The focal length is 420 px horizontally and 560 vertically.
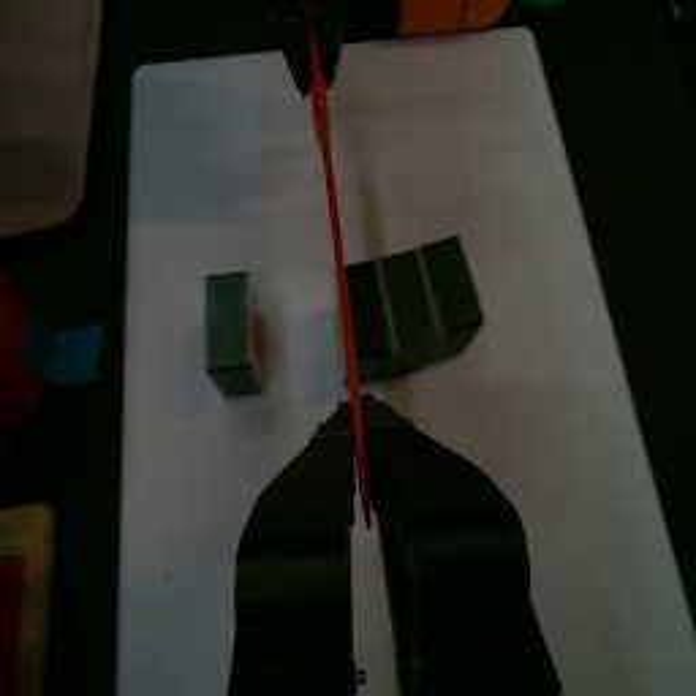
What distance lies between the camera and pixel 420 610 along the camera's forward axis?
0.072 m

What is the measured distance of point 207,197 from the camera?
243mm

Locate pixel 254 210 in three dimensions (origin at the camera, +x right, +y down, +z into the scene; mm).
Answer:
(-54, -63, 242)

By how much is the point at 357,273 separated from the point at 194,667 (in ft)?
0.502

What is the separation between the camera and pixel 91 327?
8.87 inches

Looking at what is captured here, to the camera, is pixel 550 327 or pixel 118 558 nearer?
pixel 118 558

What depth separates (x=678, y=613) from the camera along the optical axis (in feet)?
0.641

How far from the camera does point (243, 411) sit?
21.5 centimetres

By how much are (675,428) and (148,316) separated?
283 millimetres

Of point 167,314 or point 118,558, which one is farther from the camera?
point 167,314

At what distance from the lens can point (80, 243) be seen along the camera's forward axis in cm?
23.7

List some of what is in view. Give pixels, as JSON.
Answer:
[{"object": "knife", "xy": [335, 218]}]

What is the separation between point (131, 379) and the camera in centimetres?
21.8

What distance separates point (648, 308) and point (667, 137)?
0.093 meters

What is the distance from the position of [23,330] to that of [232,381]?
113mm

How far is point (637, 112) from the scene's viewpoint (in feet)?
0.865

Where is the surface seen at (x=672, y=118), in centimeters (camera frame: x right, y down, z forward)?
(20.6, -11.3, 26.3)

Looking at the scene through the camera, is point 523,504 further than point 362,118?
No
